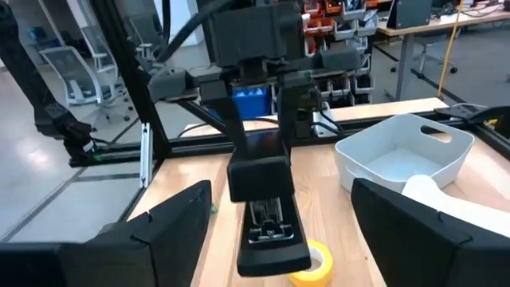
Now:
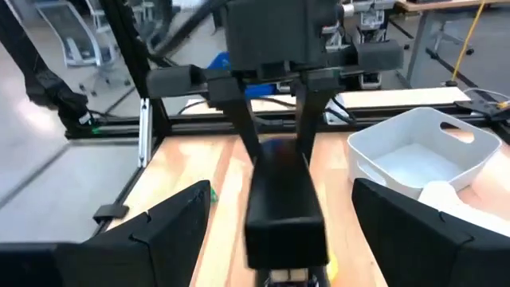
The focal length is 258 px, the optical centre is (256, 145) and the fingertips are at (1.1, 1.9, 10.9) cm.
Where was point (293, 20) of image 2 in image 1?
[265, 26]
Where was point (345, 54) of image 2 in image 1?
[313, 60]
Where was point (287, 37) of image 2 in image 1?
[261, 39]
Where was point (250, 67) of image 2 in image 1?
[232, 62]
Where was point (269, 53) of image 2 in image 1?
[246, 48]
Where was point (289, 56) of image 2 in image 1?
[262, 51]
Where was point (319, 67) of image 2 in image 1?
[293, 70]
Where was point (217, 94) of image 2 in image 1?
[207, 95]
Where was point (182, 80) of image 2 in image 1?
[178, 82]
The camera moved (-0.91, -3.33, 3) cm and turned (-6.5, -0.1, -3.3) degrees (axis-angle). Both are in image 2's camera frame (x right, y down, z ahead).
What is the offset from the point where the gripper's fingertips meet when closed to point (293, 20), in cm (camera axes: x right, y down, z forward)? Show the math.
In image 1: (265, 26)
Lens distortion: small
With the camera's turn undone = (265, 26) rotated by (6.5, 0.1, 3.3) degrees = (274, -11)
Parallax in y = -11 - 20 = -31 px
Pixels from centre = -11 - 145 = -156 px
Depth = (focal length * move down - pixels from centre * move ahead) / parallax = (258 * (-3.33) - (-156) * 3) / (-31) = (-859.14 - (-468)) / (-31) = -391.14 / (-31) = 12.6 cm
Right of the camera = (x - centre x) * depth / focal length = (293 - 256) * 12.6 / 258 = 1.8 cm
Down from the camera = (y - centre y) * depth / focal length = (20 - 145) * 12.6 / 258 = -6.1 cm
From the fingertips = (right, down, depth) - fingertips = (1.8, -6.1, 12.6) - (1.1, 1.9, 10.9) = (0.7, -8.0, 1.7) cm
Between the fingers? no
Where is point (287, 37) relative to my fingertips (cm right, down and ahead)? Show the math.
In image 1: (261, 39)
Lens distortion: small
With the camera's turn undone = (261, 39) rotated by (6.5, 0.1, 3.3) degrees = (269, 3)
Parallax in y = 3 - 37 = -34 px
Pixels from centre = 3 - 145 = -142 px
Depth = (focal length * move down - pixels from centre * move ahead) / parallax = (258 * (-3.33) - (-142) * 3) / (-34) = (-859.14 - (-426)) / (-34) = -433.14 / (-34) = 12.7 cm
Right of the camera = (x - centre x) * depth / focal length = (287 - 256) * 12.7 / 258 = 1.5 cm
Down from the camera = (y - centre y) * depth / focal length = (37 - 145) * 12.7 / 258 = -5.3 cm
From the fingertips = (right, down, depth) - fingertips = (1.5, -5.3, 12.7) - (1.1, 1.9, 10.9) = (0.4, -7.2, 1.8) cm
Between the fingers? no
